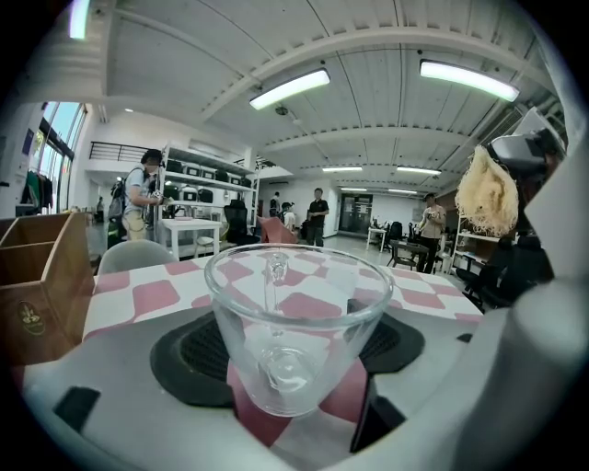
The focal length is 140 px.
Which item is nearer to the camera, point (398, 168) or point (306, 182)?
point (398, 168)

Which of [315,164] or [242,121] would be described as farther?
[315,164]

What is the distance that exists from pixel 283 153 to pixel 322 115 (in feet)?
6.207

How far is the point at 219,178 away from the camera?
2.337m

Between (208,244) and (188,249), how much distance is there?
2.920 ft

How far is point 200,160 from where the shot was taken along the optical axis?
81.77 inches

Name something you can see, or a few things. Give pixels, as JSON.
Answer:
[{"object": "cup", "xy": [296, 322]}]

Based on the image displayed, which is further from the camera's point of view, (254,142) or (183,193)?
(254,142)

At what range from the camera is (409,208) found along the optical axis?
526.0 cm

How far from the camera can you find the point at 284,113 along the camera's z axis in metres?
1.739

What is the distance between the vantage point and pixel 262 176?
5410 mm

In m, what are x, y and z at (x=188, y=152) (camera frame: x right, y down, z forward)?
(-1.713, -1.328, 1.697)

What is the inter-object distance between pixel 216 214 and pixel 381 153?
19.977ft

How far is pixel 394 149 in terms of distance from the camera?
8.919ft

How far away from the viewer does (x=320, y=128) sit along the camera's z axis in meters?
2.543

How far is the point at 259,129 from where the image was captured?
269.3 cm

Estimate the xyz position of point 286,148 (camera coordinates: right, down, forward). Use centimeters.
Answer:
(-23.5, -229.5, 332.5)

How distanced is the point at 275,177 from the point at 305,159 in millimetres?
1655
